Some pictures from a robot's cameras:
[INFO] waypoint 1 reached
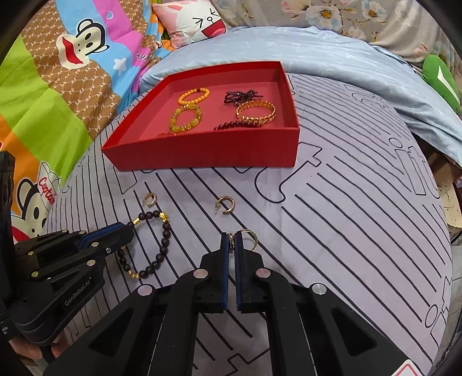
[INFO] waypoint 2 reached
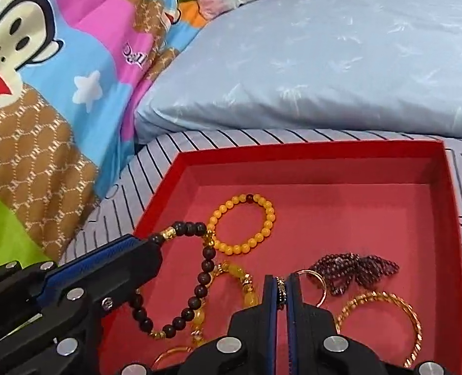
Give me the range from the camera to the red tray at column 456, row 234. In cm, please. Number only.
14.2
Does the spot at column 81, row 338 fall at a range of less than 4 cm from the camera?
Nope.
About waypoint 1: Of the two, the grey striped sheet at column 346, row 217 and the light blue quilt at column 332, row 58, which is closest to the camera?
grey striped sheet
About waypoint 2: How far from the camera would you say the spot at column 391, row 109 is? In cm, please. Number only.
26.7
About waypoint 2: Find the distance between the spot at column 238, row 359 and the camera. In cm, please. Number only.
7.3
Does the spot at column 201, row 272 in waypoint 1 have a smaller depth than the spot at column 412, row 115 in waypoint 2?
Yep.
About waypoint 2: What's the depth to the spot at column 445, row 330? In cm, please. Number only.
13.3
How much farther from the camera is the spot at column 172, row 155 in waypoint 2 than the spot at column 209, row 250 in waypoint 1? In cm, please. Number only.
25.1
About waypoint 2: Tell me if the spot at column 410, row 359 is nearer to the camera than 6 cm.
Nope.
